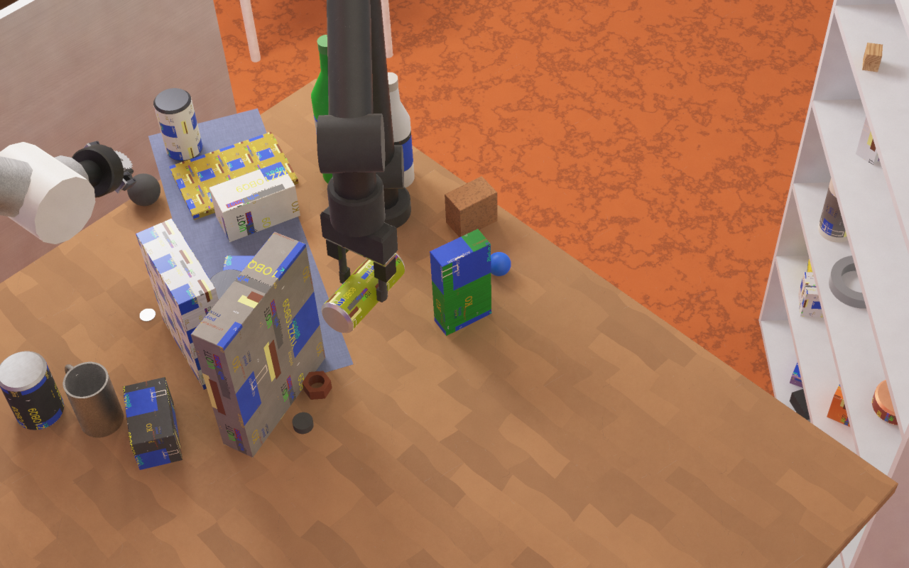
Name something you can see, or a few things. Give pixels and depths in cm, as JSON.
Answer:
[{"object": "ball", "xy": [500, 263], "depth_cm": 217.2}, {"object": "box", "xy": [177, 285], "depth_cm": 193.1}]

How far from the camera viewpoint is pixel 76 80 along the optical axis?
2.541 meters

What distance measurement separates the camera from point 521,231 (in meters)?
2.264

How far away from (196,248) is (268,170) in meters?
0.181

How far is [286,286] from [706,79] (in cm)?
212.7

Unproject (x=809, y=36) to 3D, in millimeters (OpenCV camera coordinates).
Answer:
(1016, -709, 3809)

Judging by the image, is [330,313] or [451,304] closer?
[330,313]

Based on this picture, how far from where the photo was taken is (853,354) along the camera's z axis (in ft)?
8.181

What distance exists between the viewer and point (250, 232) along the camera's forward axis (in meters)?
2.273

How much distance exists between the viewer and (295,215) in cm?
229.4

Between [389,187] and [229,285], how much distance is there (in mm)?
332

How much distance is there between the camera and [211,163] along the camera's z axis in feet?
7.783

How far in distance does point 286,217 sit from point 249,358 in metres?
0.480

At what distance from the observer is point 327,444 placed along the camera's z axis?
2000 millimetres

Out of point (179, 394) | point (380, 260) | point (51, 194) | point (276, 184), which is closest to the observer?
point (380, 260)

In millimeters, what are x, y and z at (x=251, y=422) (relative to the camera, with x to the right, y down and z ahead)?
(-296, 202, 1938)

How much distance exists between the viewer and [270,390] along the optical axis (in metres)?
1.962

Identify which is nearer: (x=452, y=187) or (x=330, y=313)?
(x=330, y=313)
